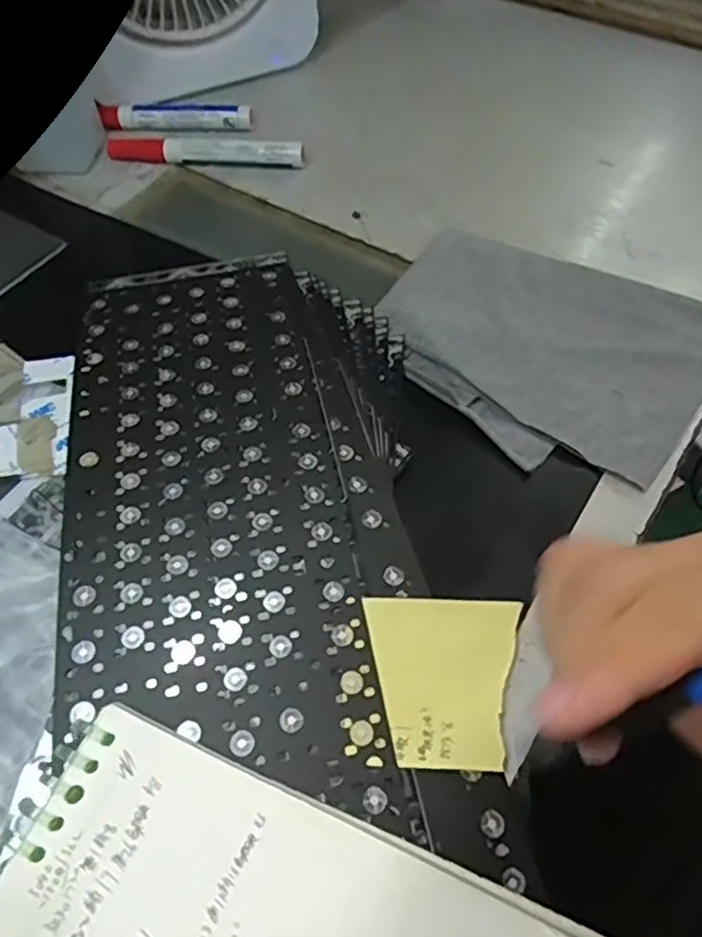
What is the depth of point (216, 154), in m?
0.459
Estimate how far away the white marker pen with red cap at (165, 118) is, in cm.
48.8
